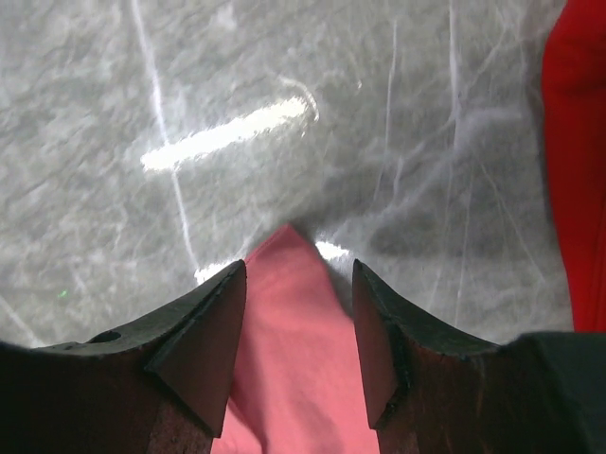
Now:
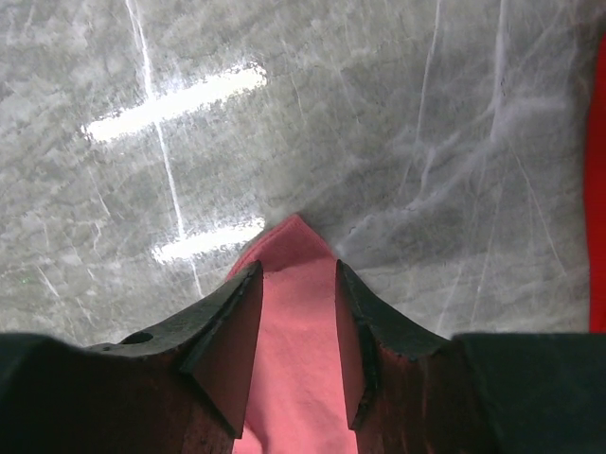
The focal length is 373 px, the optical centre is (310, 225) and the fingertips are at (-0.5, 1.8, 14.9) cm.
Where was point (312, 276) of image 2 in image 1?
[302, 278]
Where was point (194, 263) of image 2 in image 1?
[197, 263]
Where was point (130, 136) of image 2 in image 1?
[144, 150]
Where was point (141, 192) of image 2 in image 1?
[153, 198]
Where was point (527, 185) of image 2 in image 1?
[495, 191]
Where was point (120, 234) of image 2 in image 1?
[136, 235]
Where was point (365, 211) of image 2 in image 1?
[344, 216]
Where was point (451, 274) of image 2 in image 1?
[430, 278]
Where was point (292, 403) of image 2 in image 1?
[286, 403]
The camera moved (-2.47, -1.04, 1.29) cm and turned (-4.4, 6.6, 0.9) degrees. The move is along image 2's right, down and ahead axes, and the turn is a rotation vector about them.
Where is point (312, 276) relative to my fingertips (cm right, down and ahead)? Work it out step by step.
Match in image 1: (302, 278)
Lens distortion: small
Without the rotation = (302, 278) rotated by (4.4, -6.6, -0.9) degrees = (260, 250)
Disparity in x = 260 − 312 = -52 px
Pixels from centre = 260 − 310 = -50 px
Depth = (focal length × move right − pixels from centre × move ahead) / disparity = (373 × (-2.47) − (-50) × 1.29) / (-52) = (-921.31 − (-64.5)) / (-52) = -856.81 / (-52) = 16.5 cm
Right of the camera = (x − centre x) × depth / focal length = (312 − 310) × 16.5 / 373 = 0.1 cm
Down from the camera = (y − centre y) × depth / focal length = (276 − 225) × 16.5 / 373 = 2.3 cm
Offset = (right, down, depth) − fingertips = (0.1, 2.3, 16.5) − (-0.5, 1.8, 14.9) = (0.6, 0.5, 1.6) cm
Between the fingers? maybe
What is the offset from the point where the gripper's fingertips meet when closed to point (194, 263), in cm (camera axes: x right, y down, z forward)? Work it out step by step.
Match in image 1: (197, 263)
Lens distortion: small
Without the rotation = (197, 263) rotated by (4.4, -6.6, -0.9) degrees = (149, 237)
Disparity in x = 149 − 194 = -45 px
Pixels from centre = 149 − 310 = -161 px
Depth = (focal length × move right − pixels from centre × move ahead) / disparity = (373 × (-2.47) − (-161) × 1.29) / (-45) = (-921.31 − (-207.69)) / (-45) = -713.62 / (-45) = 15.9 cm
Right of the camera = (x − centre x) × depth / focal length = (194 − 310) × 15.9 / 373 = -4.9 cm
Down from the camera = (y − centre y) × depth / focal length = (263 − 225) × 15.9 / 373 = 1.6 cm
Offset = (right, down, depth) − fingertips = (-4.9, 1.6, 15.9) − (-0.5, 1.8, 14.9) = (-4.4, -0.2, 1.0) cm
Between the fingers? maybe
